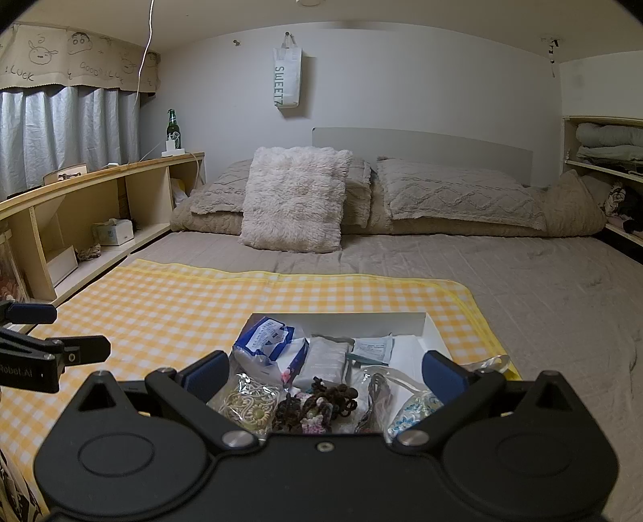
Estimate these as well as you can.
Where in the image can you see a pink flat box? Not in this picture.
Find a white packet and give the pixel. (326, 357)
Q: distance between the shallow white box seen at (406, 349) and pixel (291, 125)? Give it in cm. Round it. 121
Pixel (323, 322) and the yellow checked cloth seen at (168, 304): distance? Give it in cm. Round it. 38
